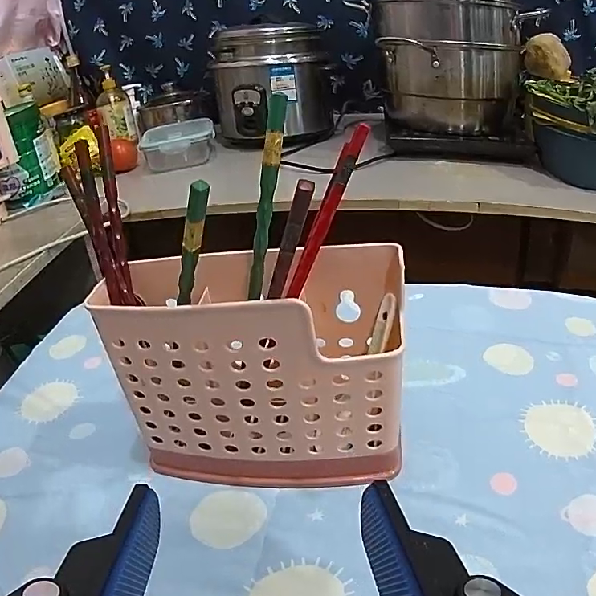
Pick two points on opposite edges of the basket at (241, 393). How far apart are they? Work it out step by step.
Actual size ≈ 16.0 cm
Opposite edges: (242, 252), (256, 486)
Size in the image = √((256 − 242)² + (486 − 252)²) = 234 px
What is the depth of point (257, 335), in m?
0.27
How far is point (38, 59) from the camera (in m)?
1.02
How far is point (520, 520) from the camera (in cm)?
28.1
